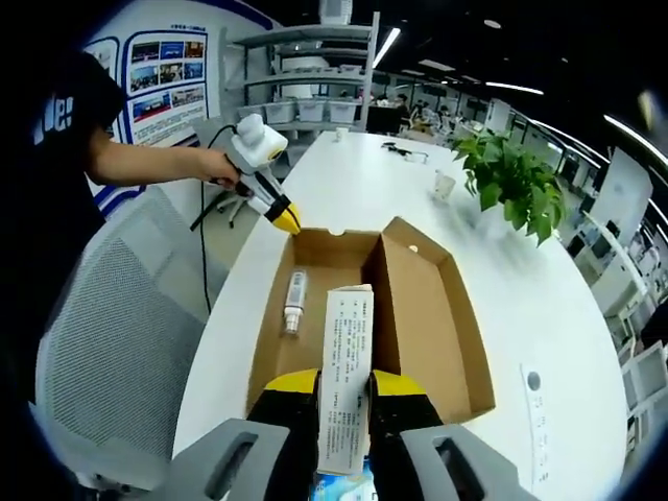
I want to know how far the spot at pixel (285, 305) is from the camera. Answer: approx. 32.4cm
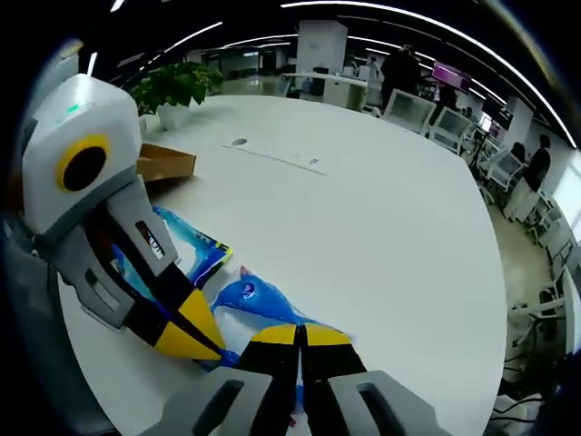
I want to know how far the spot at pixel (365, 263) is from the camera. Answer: approx. 23.6cm
